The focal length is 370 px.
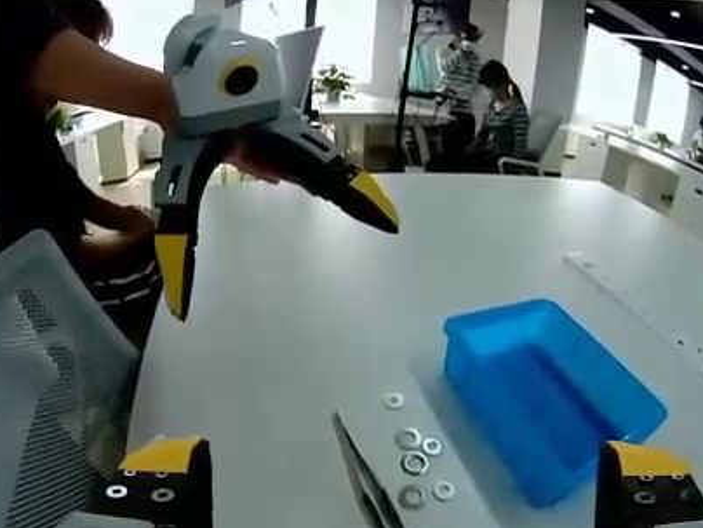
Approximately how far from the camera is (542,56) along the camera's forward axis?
3.272 m

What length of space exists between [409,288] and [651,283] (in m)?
0.403

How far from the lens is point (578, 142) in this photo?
2.794 m

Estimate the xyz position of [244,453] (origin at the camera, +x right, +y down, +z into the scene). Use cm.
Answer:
(-8.1, 13.3, 23.1)

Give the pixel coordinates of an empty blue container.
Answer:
(550, 392)

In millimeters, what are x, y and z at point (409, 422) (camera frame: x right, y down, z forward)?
(42, 121, 259)

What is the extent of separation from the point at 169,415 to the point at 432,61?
207.4 cm

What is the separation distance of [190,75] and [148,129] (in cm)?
464.4

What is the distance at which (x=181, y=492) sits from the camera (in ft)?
0.239

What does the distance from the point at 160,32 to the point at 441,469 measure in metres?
4.821

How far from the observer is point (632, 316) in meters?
0.369

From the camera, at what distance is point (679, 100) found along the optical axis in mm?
3890

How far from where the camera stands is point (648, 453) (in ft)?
0.227

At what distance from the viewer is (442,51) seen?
1.832m

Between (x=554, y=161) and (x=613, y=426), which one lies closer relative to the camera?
(x=613, y=426)

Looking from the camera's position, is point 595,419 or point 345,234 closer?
point 595,419

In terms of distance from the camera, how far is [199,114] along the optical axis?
213 mm

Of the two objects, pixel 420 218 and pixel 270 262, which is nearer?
pixel 270 262
